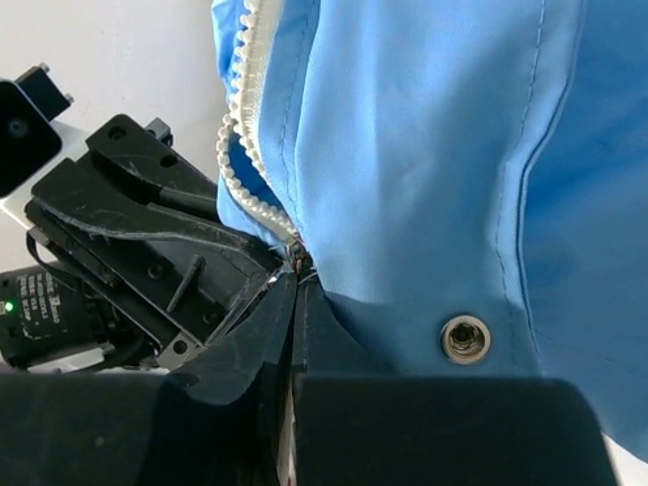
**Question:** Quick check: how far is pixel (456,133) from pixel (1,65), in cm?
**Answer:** 75.7

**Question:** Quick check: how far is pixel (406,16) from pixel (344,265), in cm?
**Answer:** 5.4

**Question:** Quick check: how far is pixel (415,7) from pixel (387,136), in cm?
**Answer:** 2.5

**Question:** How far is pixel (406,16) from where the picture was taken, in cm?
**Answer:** 9.8

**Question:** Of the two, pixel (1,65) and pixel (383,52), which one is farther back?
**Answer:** pixel (1,65)

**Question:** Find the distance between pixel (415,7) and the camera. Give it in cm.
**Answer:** 9.7

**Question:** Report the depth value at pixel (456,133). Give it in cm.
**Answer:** 9.8

